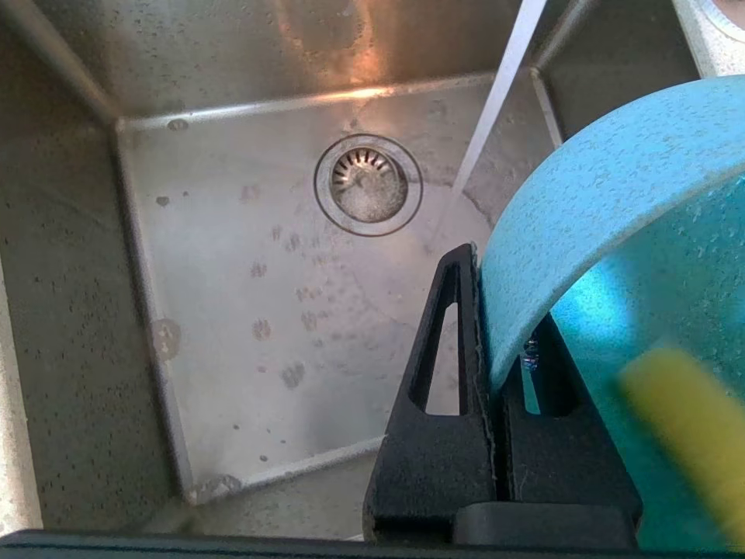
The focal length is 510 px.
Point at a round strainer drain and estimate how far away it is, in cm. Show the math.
Location: (367, 177)
Edge pixels: (314, 185), (421, 185)
Size in the image = 421 - 314 = 107 px
Physical size ≈ 11.2 cm
Depth = focal length × physical size / size in the image = 510 × 11.2 / 107 = 53.4 cm
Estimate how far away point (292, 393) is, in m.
0.479
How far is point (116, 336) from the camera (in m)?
0.386
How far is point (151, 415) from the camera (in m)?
0.416
